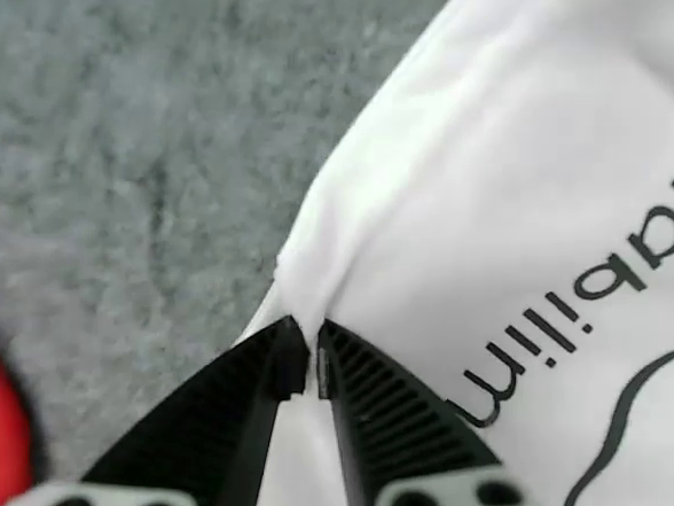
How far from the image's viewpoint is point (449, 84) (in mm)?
110

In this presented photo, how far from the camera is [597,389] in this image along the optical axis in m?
0.13

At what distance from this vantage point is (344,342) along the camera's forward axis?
120mm

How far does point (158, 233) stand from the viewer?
0.11 meters

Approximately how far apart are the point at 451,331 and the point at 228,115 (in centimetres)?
7.0

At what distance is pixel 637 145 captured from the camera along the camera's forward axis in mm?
115

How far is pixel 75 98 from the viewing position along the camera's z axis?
0.10 metres

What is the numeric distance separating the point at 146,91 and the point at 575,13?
87mm

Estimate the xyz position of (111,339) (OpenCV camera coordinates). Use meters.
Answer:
(-0.052, 0.020, 0.120)

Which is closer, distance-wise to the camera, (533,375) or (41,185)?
(41,185)

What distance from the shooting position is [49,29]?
0.314ft

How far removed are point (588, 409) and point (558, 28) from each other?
0.291ft

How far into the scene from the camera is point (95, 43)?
0.10 meters

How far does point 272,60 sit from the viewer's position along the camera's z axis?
0.344 ft

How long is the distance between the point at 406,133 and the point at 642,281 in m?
0.07

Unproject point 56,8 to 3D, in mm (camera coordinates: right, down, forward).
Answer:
(-52, -45, 95)

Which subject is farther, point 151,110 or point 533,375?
point 533,375

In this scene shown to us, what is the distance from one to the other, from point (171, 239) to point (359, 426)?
0.186ft

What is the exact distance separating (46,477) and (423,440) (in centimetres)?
9.9

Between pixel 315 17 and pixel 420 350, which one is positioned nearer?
pixel 315 17

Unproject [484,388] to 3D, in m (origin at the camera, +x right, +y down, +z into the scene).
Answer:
(0.036, 0.033, 0.129)
